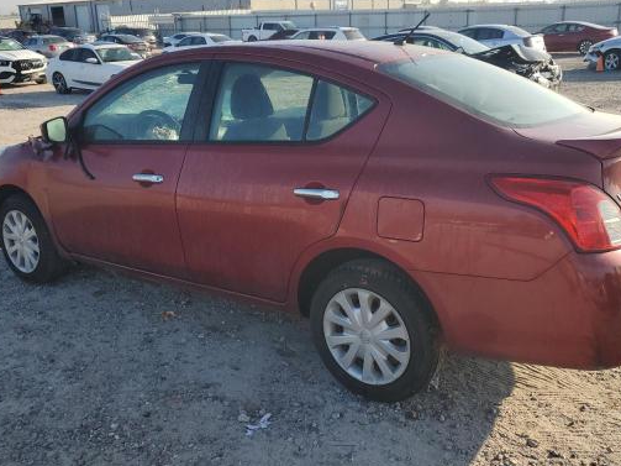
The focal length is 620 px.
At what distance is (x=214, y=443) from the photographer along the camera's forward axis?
9.68 ft

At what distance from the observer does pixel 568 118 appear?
315cm

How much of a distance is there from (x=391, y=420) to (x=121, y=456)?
128cm

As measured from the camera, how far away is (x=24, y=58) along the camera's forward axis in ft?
66.7

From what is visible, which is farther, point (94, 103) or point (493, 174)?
point (94, 103)

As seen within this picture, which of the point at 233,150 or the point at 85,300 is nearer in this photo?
the point at 233,150

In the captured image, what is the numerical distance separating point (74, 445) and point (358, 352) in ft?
4.67

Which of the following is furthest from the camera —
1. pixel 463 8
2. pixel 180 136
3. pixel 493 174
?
pixel 463 8

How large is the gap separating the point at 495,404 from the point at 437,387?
303 mm

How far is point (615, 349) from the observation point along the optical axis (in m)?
2.53

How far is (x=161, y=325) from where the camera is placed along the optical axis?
413 cm

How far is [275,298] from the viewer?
341 cm

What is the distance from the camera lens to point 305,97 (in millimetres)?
3241

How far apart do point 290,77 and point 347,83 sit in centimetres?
39

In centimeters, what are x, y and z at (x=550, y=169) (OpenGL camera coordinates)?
(97, 26, -248)

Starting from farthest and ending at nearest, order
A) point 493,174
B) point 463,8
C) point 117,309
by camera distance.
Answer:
point 463,8
point 117,309
point 493,174

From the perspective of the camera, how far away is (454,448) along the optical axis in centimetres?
286

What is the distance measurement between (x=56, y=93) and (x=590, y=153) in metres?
19.4

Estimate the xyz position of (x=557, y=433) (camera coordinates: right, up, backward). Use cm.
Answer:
(117, -94, -293)

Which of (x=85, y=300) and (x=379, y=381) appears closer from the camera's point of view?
(x=379, y=381)

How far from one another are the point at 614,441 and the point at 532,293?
908mm

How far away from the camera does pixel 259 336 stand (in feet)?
12.9

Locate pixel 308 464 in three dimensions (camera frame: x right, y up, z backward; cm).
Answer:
(-1, -103, -280)
